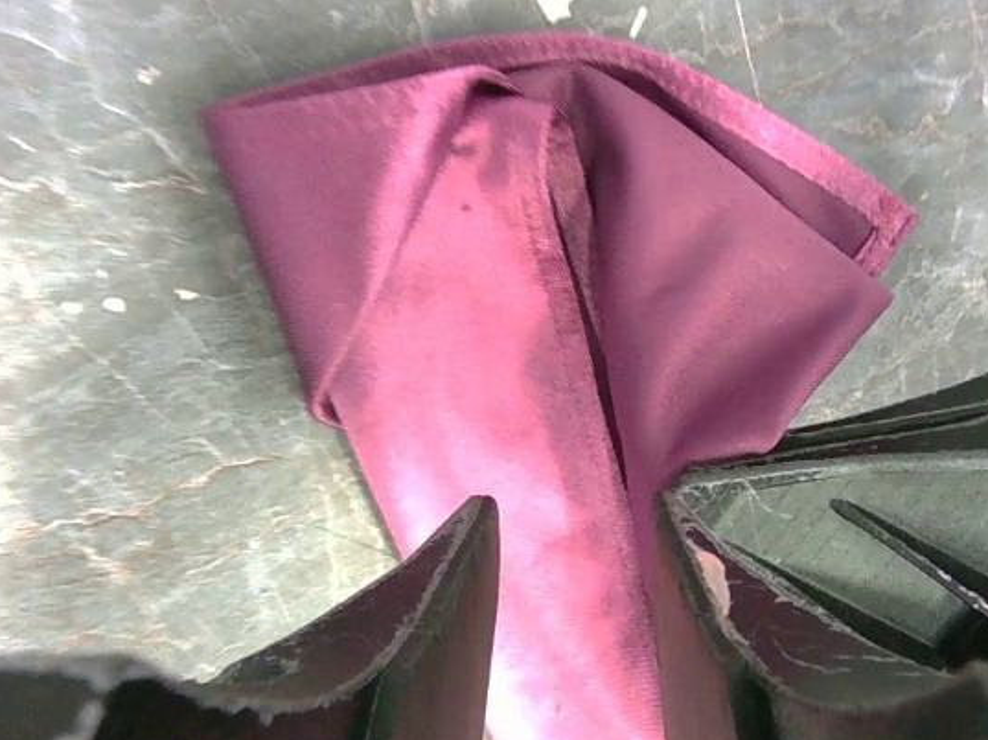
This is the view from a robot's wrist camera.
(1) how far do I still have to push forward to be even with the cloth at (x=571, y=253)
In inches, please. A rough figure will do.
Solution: 2
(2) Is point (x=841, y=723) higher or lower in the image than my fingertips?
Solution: lower
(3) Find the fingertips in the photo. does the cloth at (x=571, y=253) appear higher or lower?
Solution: higher
